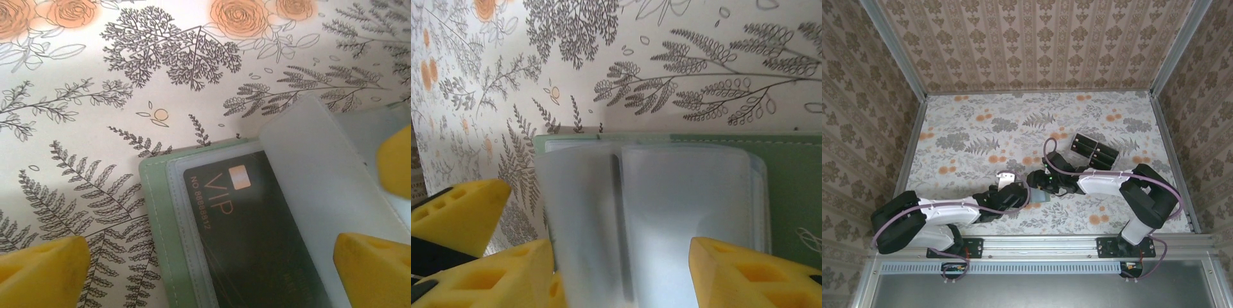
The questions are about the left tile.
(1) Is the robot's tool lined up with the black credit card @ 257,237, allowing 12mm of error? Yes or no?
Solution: no
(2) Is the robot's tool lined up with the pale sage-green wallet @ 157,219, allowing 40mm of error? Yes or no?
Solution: yes
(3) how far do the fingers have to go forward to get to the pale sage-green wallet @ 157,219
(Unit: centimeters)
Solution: 2.1cm
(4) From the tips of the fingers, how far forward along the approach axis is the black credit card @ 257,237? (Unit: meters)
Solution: 0.017m
